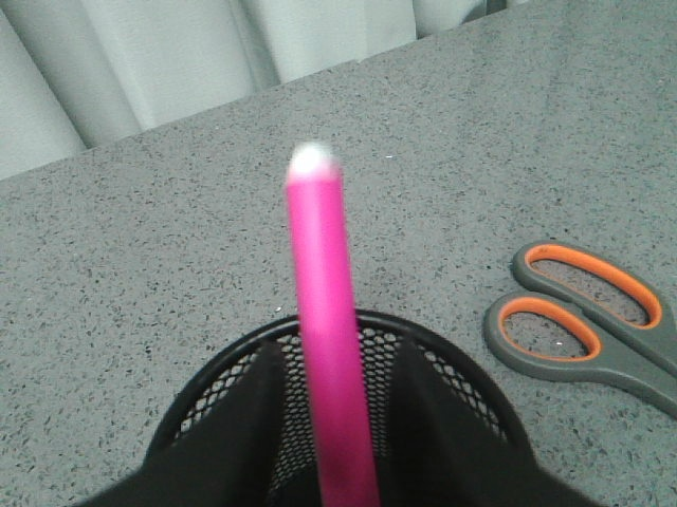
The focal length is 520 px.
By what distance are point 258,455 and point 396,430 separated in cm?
3.3

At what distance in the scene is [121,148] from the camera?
371 millimetres

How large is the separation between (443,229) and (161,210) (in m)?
0.172

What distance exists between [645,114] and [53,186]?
1.301ft

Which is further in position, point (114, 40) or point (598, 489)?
point (114, 40)

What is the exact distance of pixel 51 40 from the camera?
13.35 inches

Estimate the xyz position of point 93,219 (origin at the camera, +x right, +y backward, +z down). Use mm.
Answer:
(-151, -323, -8)

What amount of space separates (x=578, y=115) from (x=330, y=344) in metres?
0.329

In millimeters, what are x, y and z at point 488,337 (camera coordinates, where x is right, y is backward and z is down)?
(69, -242, 49)

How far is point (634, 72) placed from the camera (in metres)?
0.389

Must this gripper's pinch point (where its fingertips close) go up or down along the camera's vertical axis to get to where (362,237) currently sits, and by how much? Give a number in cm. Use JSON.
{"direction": "up", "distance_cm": 3.0}

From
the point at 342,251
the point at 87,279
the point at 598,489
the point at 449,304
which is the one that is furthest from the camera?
the point at 87,279

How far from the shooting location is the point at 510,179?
320 millimetres

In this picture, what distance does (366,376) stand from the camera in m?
0.155

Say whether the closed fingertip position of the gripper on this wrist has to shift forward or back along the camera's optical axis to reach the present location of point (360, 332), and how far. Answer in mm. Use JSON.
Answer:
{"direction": "forward", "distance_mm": 33}

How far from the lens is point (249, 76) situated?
41.1 cm

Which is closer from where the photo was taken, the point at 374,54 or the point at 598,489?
the point at 598,489

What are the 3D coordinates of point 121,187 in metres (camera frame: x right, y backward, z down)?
(-0.142, -0.342, -0.029)

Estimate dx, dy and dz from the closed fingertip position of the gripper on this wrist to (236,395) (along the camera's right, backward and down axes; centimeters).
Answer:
(-1.7, 2.9, -0.6)

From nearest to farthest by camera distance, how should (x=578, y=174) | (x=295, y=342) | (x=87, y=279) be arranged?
(x=295, y=342)
(x=87, y=279)
(x=578, y=174)

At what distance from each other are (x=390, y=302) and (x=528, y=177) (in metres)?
0.126

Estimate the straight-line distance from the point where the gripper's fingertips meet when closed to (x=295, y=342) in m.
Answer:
0.034

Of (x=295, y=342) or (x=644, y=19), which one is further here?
(x=644, y=19)

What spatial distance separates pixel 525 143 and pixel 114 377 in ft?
0.908

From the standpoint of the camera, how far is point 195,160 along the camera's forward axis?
1.168ft

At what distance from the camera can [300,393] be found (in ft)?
0.518

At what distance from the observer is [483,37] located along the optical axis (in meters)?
0.445
